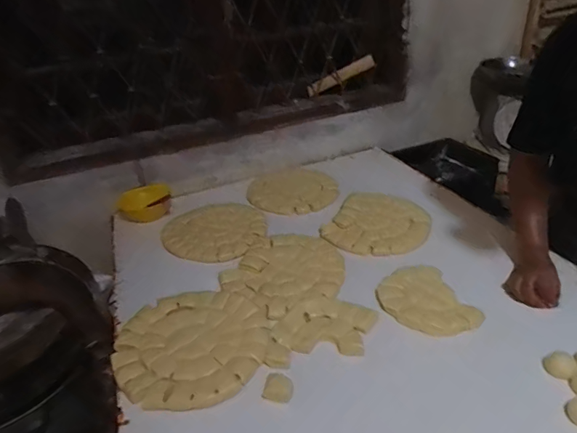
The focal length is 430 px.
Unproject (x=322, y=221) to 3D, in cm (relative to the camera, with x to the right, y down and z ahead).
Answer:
(9.4, 1.5, 118.2)

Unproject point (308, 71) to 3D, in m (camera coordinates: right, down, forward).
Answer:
(0.069, -0.501, 1.472)

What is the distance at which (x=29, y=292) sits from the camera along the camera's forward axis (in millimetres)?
832

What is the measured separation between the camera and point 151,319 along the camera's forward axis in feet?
2.928

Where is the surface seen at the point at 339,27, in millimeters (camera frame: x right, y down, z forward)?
(170, -638, 1436)

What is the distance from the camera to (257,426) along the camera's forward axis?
68.3 cm

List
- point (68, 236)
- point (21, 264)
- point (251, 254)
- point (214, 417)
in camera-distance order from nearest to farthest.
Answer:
point (214, 417)
point (21, 264)
point (251, 254)
point (68, 236)

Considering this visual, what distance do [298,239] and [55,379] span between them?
0.623 m

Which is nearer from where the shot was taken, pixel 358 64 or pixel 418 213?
pixel 418 213

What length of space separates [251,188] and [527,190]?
30.87 inches

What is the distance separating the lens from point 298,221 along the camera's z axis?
1201mm

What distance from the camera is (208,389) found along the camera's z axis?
29.11 inches

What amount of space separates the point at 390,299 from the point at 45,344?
2.284ft

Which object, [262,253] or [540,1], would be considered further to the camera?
[540,1]

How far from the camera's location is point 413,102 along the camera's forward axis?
162.3cm

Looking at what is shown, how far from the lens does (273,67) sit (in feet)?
4.714

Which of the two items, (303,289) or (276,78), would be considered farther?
(276,78)

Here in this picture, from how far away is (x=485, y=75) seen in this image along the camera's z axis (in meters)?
1.587

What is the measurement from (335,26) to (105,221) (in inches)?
39.51

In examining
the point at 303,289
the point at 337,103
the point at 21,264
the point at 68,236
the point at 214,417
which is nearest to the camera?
the point at 214,417

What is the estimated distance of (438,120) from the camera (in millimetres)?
1678

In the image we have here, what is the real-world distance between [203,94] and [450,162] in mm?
954

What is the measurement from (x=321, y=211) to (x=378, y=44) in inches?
26.79
